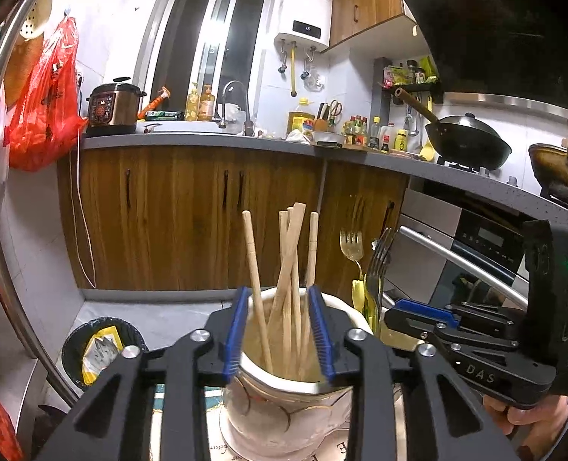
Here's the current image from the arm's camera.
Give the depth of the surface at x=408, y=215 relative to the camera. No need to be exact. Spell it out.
Sixty centimetres.
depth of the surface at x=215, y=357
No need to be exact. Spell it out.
Seven centimetres.
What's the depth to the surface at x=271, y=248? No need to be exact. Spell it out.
One hundred eight centimetres.
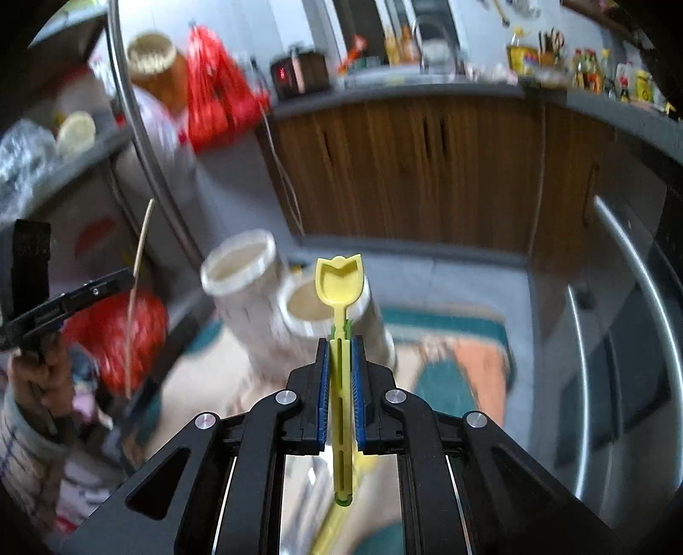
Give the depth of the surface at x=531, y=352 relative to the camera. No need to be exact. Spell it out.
Seventy-one centimetres.
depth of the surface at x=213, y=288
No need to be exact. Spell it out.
Twenty-one centimetres.
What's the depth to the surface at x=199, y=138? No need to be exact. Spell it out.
Seventy-six centimetres.
